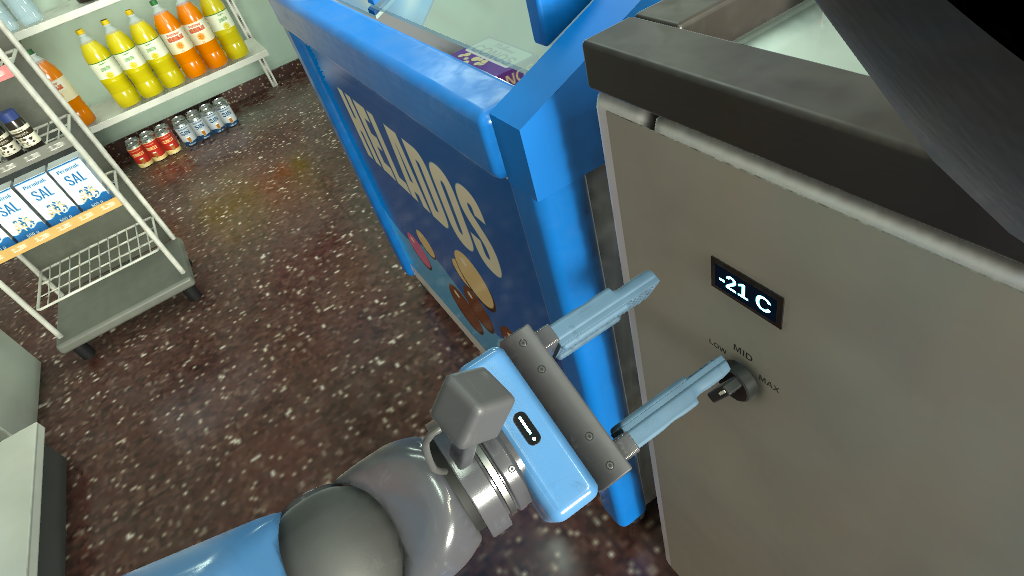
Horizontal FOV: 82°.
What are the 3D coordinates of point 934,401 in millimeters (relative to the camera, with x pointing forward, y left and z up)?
(296, -212, -57)

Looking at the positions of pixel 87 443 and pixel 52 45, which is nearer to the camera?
pixel 87 443

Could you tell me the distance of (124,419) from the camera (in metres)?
1.558

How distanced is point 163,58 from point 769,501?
296.1 cm

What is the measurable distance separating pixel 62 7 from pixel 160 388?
190.5 cm

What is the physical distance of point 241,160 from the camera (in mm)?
2570

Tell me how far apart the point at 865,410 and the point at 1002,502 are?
0.237ft

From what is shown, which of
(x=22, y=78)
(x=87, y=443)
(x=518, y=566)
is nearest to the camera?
(x=518, y=566)

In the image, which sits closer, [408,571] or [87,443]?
[408,571]

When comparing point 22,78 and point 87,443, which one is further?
point 87,443

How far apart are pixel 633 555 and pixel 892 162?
91.4 cm

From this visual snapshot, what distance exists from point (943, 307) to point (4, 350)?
217.1 cm

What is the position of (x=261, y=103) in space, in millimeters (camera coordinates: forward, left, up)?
(3018, 1278, 941)

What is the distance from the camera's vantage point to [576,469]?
303 millimetres

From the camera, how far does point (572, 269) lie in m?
0.593

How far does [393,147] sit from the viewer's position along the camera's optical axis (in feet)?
3.204

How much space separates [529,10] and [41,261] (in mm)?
1979

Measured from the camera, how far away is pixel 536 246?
590 mm

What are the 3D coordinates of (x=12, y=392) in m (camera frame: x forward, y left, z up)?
(1.602, 1.352, -0.283)

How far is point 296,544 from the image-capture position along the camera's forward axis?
0.907 feet

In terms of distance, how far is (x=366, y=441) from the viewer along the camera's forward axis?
4.317 ft

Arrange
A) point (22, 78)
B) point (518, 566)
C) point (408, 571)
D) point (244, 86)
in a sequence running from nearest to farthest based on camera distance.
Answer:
point (408, 571) < point (518, 566) < point (22, 78) < point (244, 86)

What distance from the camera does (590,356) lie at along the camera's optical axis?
683 millimetres
